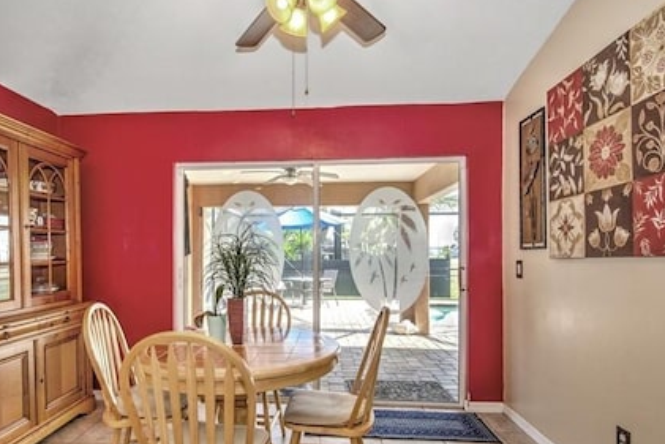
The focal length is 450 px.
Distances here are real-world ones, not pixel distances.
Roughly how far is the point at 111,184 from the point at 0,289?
138 cm

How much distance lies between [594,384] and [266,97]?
2866mm

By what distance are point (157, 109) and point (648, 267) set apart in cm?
342

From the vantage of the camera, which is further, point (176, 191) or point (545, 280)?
point (176, 191)

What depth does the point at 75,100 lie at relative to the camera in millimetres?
3445

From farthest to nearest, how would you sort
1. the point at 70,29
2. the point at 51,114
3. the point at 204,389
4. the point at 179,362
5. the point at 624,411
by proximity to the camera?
the point at 51,114
the point at 70,29
the point at 624,411
the point at 179,362
the point at 204,389

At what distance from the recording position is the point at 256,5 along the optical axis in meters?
2.78

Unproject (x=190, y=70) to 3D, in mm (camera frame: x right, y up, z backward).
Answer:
(-1050, 1098, -3222)

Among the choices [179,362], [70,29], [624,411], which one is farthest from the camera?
[70,29]

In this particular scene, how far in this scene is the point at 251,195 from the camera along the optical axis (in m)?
3.82

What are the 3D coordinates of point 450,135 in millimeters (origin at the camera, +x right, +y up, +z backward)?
(912, 679, -3785)

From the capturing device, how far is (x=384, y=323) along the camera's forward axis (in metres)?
2.06

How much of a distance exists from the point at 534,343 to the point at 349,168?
1875 millimetres

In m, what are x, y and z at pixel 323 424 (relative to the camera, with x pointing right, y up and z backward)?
(-0.05, -0.94, -2.02)

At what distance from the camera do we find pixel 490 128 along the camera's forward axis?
12.4 feet

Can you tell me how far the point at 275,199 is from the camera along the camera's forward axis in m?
3.81

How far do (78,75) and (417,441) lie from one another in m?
3.53

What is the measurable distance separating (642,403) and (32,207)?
3663 mm

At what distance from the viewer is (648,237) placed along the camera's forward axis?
2122mm

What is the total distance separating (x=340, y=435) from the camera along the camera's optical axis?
2.01m

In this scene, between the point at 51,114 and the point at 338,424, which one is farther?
the point at 51,114

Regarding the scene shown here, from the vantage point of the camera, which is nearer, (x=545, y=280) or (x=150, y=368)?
(x=150, y=368)

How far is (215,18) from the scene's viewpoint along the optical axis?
2.81 m
